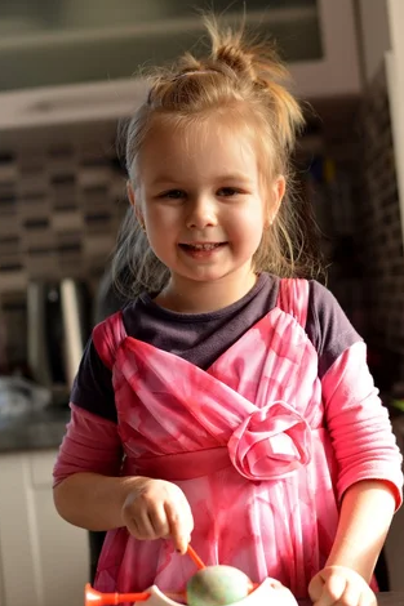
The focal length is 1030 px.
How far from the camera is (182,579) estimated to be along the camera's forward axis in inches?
35.7

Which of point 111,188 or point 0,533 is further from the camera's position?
point 111,188

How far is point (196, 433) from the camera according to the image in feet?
3.01

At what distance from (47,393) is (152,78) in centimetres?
169

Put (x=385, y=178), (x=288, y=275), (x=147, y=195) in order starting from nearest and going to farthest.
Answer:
(x=147, y=195), (x=288, y=275), (x=385, y=178)

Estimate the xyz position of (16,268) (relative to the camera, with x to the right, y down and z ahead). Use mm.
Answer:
(-528, -97, 2917)

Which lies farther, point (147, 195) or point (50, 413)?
point (50, 413)

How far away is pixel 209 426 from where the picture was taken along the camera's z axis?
91cm

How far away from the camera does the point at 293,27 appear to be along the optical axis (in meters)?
2.47

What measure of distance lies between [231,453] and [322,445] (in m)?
0.11

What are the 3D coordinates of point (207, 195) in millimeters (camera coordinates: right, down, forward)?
(5, -96, 912)

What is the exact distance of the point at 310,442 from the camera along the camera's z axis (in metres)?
0.93

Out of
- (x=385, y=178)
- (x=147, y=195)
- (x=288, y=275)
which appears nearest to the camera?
(x=147, y=195)

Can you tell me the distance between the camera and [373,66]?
2277mm

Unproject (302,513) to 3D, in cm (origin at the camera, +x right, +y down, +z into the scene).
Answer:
(9, 19, 94)

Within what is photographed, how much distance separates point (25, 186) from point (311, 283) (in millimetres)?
1997

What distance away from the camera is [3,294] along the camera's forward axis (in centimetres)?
293

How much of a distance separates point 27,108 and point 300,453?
5.83ft

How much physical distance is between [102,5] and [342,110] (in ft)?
2.12

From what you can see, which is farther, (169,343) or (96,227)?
(96,227)

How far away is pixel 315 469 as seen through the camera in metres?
0.95

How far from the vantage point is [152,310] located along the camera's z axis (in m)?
1.02

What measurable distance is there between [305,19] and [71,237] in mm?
905
